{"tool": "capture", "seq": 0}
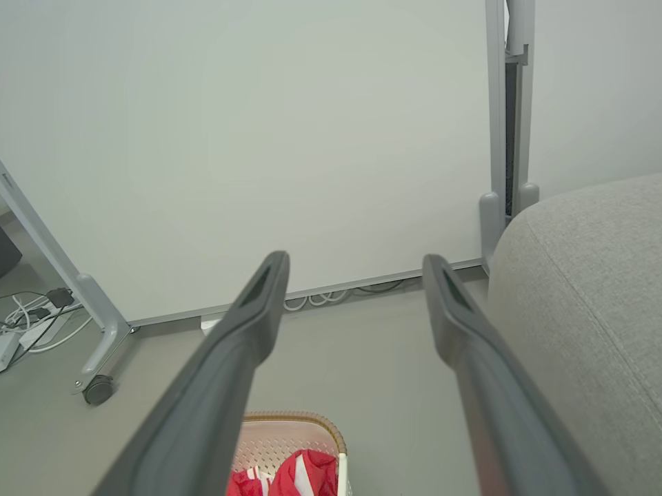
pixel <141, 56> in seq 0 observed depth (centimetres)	58
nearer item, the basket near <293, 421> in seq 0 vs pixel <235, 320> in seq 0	pixel <235, 320> in seq 0
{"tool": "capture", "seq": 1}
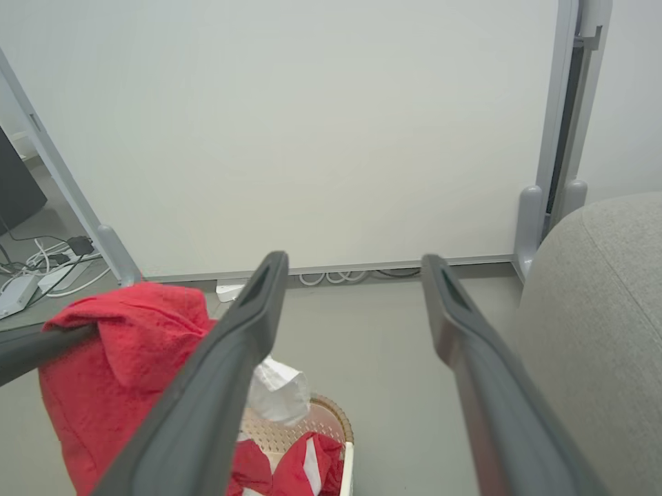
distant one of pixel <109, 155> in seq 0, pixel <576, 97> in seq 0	pixel <109, 155> in seq 0
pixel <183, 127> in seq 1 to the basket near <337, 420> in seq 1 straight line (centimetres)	58
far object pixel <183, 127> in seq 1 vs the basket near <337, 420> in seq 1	pixel <183, 127> in seq 1
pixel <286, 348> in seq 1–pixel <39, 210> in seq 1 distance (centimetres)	182
